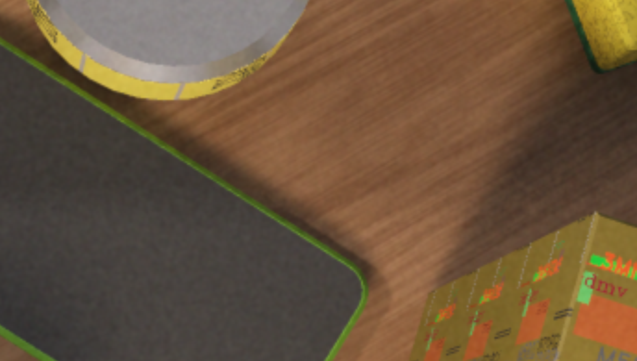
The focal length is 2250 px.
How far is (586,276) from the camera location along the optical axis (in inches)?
18.79

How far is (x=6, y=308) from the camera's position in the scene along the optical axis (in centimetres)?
63.4

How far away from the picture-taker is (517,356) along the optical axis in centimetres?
51.1

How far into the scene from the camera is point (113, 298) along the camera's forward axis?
63.9cm

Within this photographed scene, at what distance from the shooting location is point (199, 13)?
0.63m

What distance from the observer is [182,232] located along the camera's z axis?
644 millimetres

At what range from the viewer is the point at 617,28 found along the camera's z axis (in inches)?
25.31
